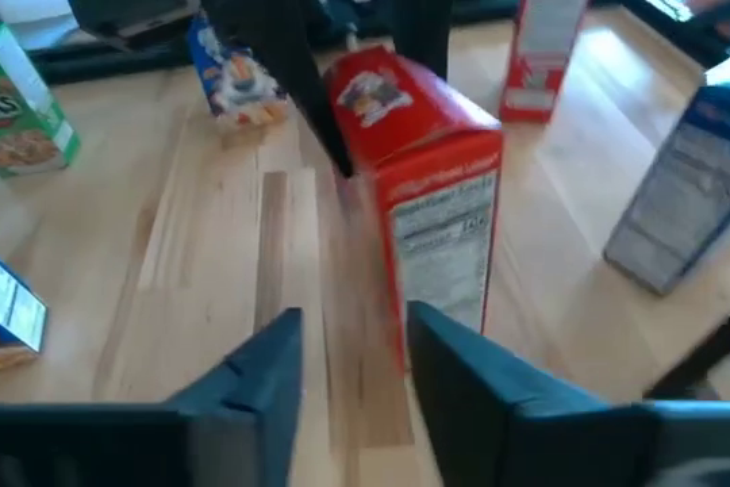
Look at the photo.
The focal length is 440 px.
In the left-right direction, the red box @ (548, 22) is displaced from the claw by 15.8 cm to the right.
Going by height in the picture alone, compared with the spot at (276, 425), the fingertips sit higher.
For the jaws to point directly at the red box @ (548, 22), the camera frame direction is up.
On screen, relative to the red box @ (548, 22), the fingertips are lower.
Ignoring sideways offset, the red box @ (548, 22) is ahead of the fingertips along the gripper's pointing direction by 25.7 cm.
